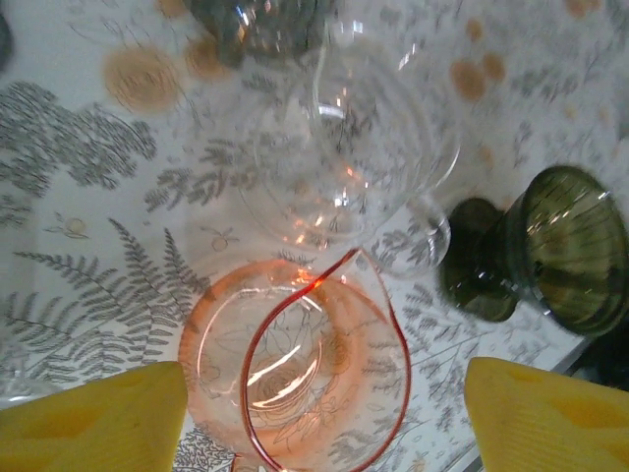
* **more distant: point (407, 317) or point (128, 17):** point (407, 317)
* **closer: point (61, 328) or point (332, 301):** point (61, 328)
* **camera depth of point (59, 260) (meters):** 0.190
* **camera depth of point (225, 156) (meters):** 0.233
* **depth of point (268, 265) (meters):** 0.234
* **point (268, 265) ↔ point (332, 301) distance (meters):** 0.049
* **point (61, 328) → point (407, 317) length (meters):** 0.207
